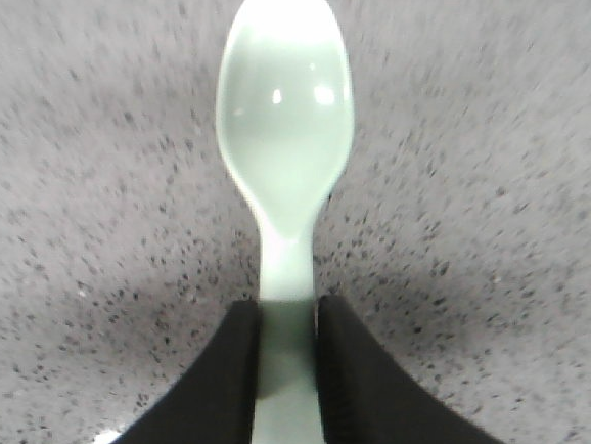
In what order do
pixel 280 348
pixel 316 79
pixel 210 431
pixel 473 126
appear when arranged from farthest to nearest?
pixel 473 126 → pixel 316 79 → pixel 280 348 → pixel 210 431

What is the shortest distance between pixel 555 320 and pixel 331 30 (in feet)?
0.45

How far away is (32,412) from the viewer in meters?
0.18

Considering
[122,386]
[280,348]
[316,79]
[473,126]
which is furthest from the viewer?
[473,126]

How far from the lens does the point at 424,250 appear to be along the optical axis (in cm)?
20.0

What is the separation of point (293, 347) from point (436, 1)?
0.17m

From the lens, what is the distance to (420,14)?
21.1 centimetres

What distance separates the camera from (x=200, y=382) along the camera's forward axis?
0.270ft

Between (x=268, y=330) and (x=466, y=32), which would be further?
(x=466, y=32)

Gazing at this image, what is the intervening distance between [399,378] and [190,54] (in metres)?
0.16

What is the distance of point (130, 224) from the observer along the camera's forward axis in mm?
193

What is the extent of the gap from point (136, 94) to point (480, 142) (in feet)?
0.46

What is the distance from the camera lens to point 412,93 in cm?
20.7

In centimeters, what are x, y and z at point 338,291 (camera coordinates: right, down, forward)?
(1.7, 2.7, 19.6)

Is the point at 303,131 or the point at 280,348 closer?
the point at 280,348

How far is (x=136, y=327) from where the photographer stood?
7.46 inches

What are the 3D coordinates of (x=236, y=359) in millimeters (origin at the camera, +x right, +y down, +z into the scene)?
(-10, 24, 89)

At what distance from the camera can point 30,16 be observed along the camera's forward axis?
0.657ft

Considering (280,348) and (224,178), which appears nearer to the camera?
(280,348)

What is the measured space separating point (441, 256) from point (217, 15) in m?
0.13

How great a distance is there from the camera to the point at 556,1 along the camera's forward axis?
0.21m

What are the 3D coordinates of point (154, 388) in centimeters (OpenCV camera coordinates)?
(-5.1, 6.1, 18.7)

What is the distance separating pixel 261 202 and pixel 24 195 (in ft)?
0.35
